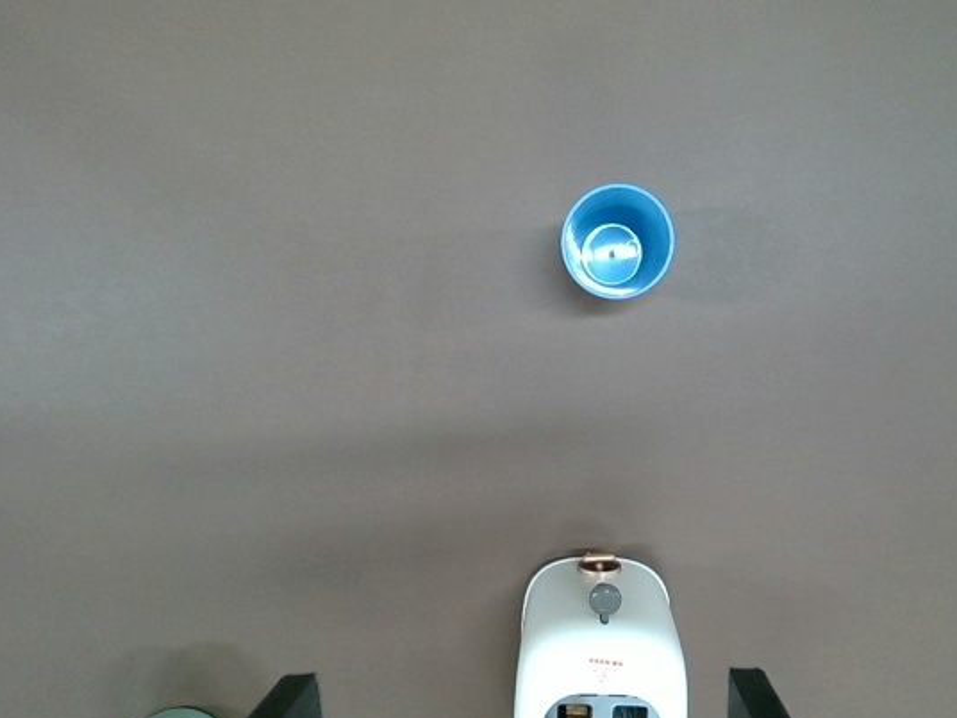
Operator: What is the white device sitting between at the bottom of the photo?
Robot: The white device is between the two dark gripper fingers.
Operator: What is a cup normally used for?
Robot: Holding drinks
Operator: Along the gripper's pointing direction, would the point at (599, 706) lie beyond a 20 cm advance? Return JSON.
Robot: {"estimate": true}
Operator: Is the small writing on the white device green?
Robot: No, it's red.
